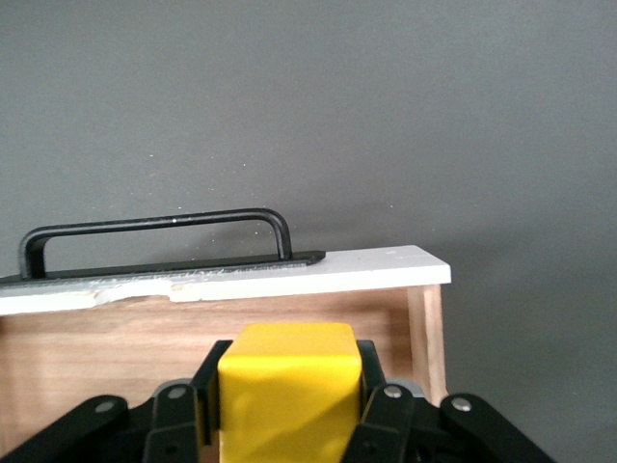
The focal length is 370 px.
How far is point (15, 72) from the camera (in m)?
0.362
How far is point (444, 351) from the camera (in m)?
0.376
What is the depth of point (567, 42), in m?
0.344
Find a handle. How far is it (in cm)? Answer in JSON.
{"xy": [33, 243], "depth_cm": 21.8}
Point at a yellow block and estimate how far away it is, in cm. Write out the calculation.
Position in the image: (287, 375)
Opposite edges: (220, 393), (359, 393)
Apparent span = 359 - 220 = 139 px
Real span ≈ 4.7 cm
Depth = focal length · real span / apparent span = 370 · 4.7 / 139 = 12.5 cm
